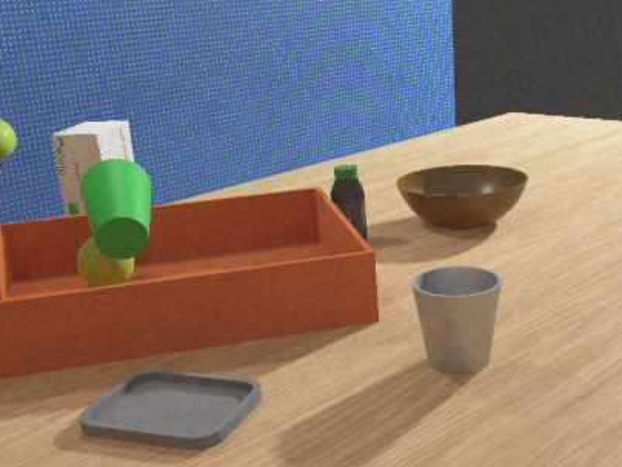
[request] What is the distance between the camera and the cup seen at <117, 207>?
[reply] Roughly 97.8 cm from the viewpoint.
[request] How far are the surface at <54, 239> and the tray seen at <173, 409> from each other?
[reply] Roughly 44.0 cm in a straight line.
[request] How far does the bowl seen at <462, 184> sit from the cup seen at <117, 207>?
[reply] Somewhere around 52.5 cm.
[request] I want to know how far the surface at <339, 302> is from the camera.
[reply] 88.1 cm.
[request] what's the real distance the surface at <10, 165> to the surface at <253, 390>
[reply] Best guess: 86.2 cm.
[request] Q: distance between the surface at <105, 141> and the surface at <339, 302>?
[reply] Roughly 42.9 cm in a straight line.
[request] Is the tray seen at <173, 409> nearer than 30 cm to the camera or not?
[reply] no
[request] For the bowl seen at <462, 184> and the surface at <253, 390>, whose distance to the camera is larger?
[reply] The bowl seen at <462, 184> lies farther out.
